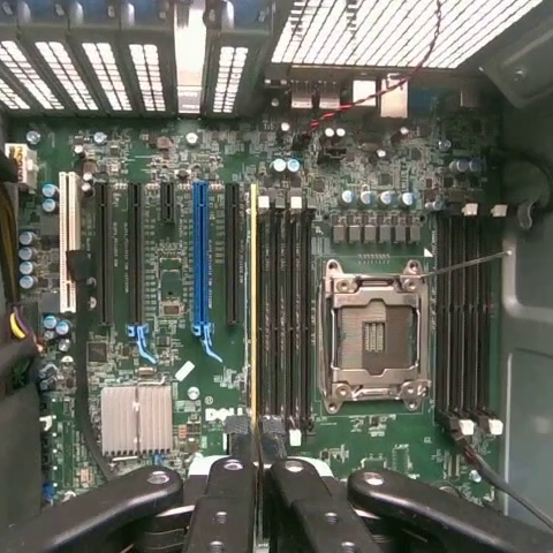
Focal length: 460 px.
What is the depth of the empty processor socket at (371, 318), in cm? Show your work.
Actual span ≈ 8.3 cm
Edge pixels: (371, 275), (373, 399)
Span in pixels = √((373 − 371)² + (399 − 275)²) = 124 px
Depth = focal length × actual span ÷ span in pixels = 460 × 8.3 ÷ 124 = 30.8 cm
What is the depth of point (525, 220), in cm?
29.1
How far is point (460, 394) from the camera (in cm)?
31.1
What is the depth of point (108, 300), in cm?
28.5
